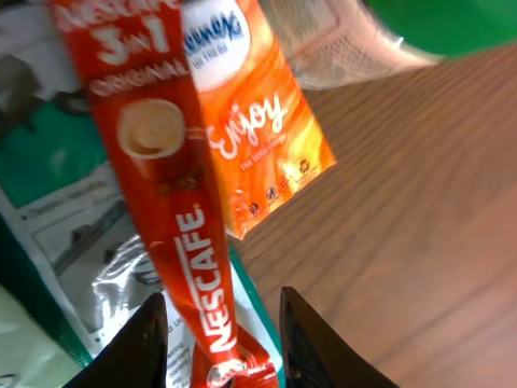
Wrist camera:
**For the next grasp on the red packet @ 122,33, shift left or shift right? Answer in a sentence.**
To bring the tool in line with the red packet @ 122,33, nudge it left.

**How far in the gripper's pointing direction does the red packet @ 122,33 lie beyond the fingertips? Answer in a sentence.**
To be level with the red packet @ 122,33, the gripper must still advance 24mm.

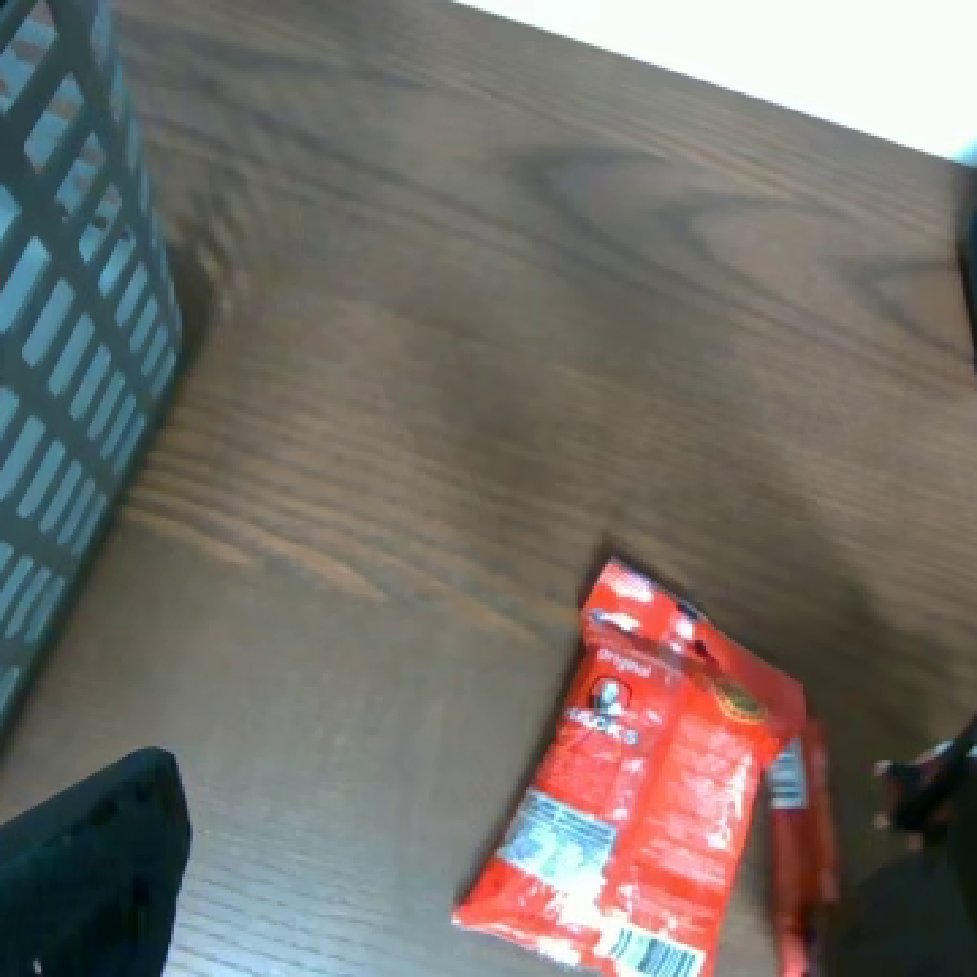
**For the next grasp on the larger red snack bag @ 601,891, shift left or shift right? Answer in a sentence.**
To bring the tool in line with the larger red snack bag @ 601,891, nudge it right.

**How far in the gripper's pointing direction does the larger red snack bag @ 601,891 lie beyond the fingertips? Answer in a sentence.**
To be level with the larger red snack bag @ 601,891, the gripper must still advance 179mm.

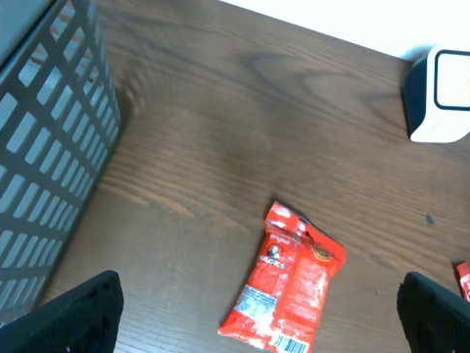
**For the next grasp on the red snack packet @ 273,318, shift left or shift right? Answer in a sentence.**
To bring the tool in line with the red snack packet @ 273,318, nudge it right.

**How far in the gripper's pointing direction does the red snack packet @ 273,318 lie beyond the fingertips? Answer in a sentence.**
To be level with the red snack packet @ 273,318, the gripper must still advance 182mm.

